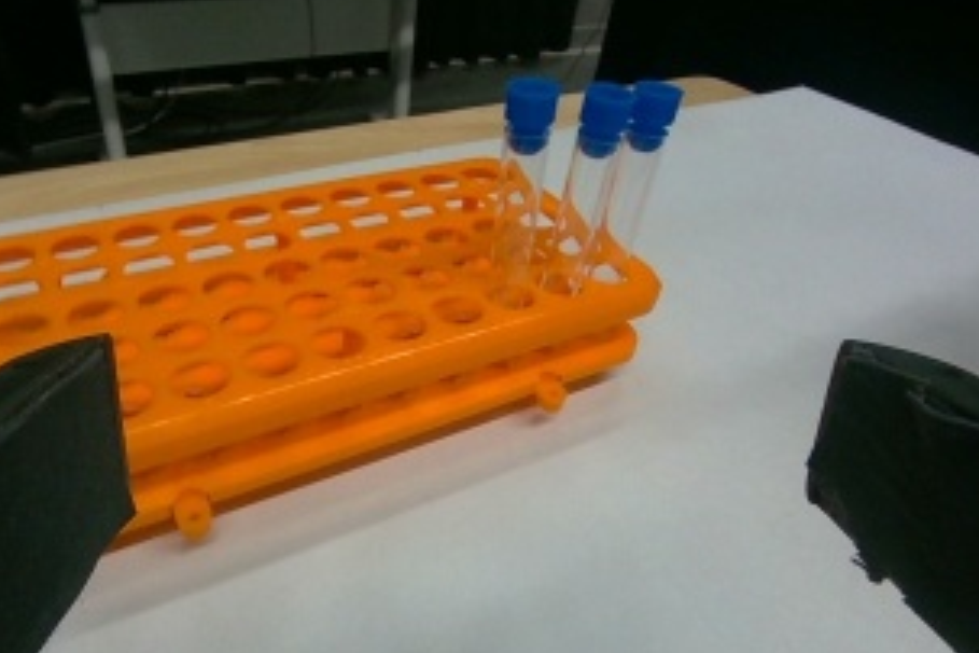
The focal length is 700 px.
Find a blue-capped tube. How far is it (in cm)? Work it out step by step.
Pixel: (654, 95)
Opposite edges: (603, 278), (660, 83)
Span in pixels = sqrt((660 - 603)^2 + (278 - 83)^2) = 203 px
True span: about 7.0 cm
Depth = focal length * true span / span in pixels = 700 * 7.0 / 203 = 24.1 cm
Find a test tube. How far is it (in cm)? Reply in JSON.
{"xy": [531, 92], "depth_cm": 20.9}
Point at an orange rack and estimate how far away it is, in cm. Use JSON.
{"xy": [311, 328], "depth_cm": 23.2}
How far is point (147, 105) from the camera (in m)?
2.001
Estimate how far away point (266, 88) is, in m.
2.195
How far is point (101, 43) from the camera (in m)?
1.508
